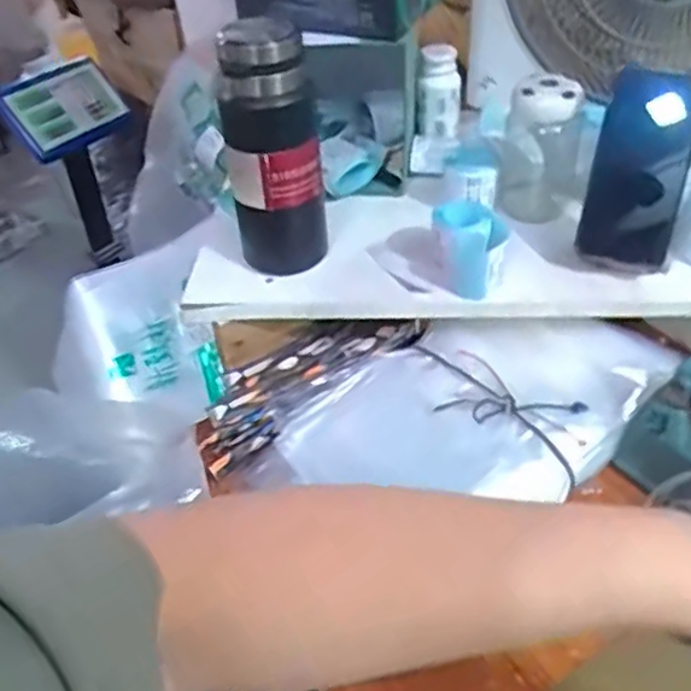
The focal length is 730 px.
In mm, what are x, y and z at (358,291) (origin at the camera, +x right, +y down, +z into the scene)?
(13, -51, 686)

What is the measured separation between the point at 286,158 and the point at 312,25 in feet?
0.53

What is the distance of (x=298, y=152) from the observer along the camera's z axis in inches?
24.40

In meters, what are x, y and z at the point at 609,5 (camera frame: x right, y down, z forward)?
(0.266, -0.343, 0.735)

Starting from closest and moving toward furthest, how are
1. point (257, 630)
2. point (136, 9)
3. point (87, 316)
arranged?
point (257, 630) → point (87, 316) → point (136, 9)

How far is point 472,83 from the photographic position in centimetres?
84.7

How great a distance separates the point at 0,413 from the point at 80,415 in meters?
0.06

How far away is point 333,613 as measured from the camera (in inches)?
9.63

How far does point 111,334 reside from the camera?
121.8 cm

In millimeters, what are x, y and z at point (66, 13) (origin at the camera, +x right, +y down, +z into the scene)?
(-666, -794, 1769)

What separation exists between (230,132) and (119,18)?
0.93 m

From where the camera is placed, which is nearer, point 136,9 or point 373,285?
point 373,285

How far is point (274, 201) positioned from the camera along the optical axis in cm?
64.0

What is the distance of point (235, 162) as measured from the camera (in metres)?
0.62

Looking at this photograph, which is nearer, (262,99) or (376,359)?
(262,99)

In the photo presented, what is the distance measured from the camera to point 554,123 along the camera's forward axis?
0.66m

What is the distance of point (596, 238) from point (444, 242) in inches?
5.37

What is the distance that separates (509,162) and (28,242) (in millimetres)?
1489

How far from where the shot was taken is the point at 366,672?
10.39 inches

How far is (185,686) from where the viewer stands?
0.853 ft

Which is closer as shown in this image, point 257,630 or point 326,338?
point 257,630

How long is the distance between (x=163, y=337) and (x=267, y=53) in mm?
590

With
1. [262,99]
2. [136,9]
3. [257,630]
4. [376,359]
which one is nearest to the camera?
[257,630]
